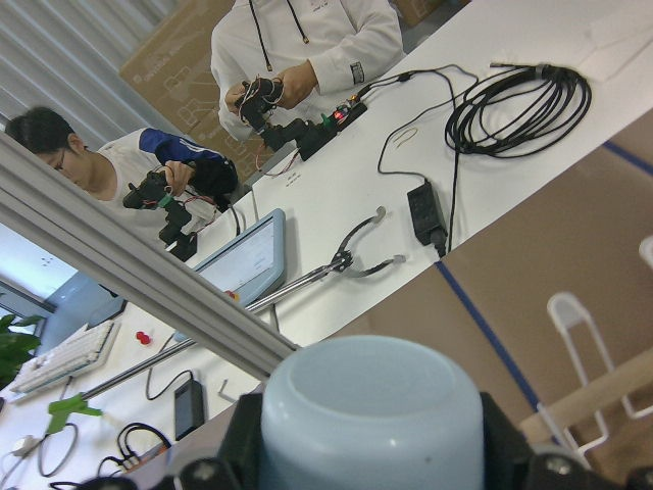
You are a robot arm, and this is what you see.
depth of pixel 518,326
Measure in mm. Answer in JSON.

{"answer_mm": 491}

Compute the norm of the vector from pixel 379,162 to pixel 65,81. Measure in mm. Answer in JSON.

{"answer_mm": 2789}

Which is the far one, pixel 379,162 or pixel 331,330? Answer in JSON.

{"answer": "pixel 379,162"}

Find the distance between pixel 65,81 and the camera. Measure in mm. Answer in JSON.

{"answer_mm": 2955}

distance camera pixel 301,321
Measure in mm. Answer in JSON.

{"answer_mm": 815}

